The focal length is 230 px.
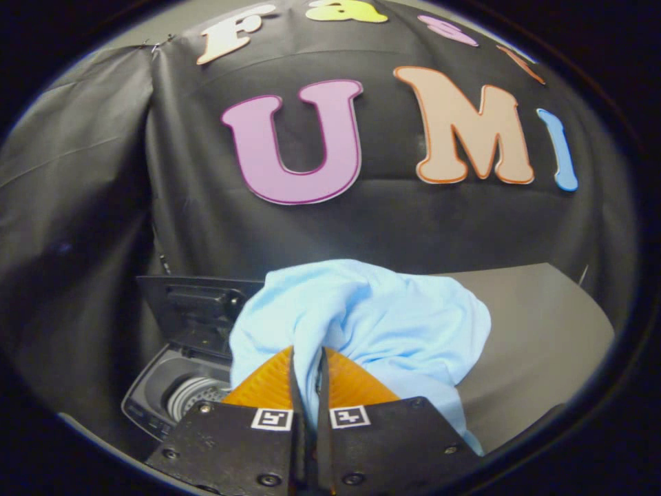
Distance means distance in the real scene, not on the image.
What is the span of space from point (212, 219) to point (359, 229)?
14.02 inches

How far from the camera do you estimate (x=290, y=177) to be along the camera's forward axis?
1.460 feet

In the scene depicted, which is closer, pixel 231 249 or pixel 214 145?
pixel 214 145

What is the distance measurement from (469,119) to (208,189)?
611 mm

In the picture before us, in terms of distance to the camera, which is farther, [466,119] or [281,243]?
[281,243]

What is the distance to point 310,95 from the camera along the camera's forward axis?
1.147 feet

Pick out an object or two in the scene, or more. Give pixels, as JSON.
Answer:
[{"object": "washing machine", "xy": [155, 406]}, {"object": "light blue garment", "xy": [376, 317]}, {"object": "dark grey tabletop", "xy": [541, 344]}]

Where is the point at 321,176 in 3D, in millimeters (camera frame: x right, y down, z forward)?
(-15, -164, 431)

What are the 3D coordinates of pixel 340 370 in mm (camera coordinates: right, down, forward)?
(7, 74, 103)

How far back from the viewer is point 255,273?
0.560 metres

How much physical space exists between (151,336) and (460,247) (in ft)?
2.677

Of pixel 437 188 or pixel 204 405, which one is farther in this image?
pixel 437 188

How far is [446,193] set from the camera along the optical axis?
0.396 m

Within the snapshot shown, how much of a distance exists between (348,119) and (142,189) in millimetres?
531

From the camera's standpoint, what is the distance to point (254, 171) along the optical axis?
0.452m

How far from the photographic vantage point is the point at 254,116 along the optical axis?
0.386m

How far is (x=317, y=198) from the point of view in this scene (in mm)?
454

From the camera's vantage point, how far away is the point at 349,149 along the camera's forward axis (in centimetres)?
39.4
